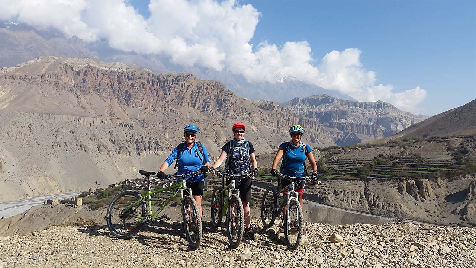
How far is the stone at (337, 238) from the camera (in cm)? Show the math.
Opposite edges: (329, 238), (343, 238)
True size ~ 34.4 cm
Apparent size = 343 - 329 = 14 px
Focal length ~ 280 px
Depth = focal length * true size / apparent size = 280 * 34.4 / 14 = 688.0 cm
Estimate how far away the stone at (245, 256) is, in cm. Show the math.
Opposite edges: (238, 255), (251, 255)
True size ~ 26.7 cm
Apparent size = 251 - 238 = 13 px
Depth = focal length * true size / apparent size = 280 * 26.7 / 13 = 575.1 cm
